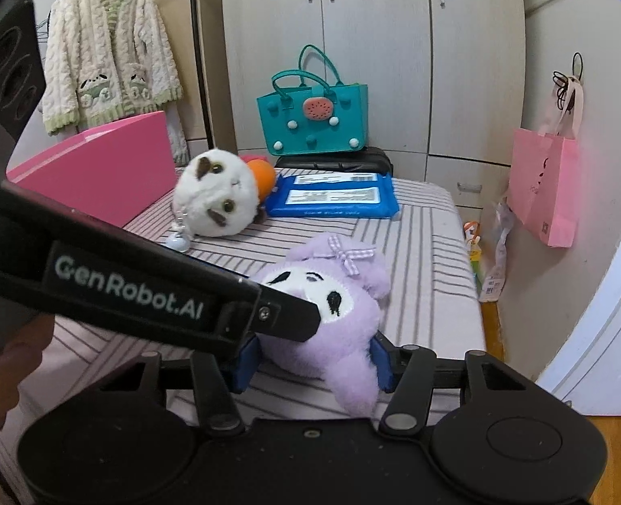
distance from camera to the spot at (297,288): 14.2 cm
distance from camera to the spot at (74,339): 16.6 cm
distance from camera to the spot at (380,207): 28.1 cm
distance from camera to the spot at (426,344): 16.3 cm
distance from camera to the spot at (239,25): 82.4 cm
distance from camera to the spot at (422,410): 5.9 cm
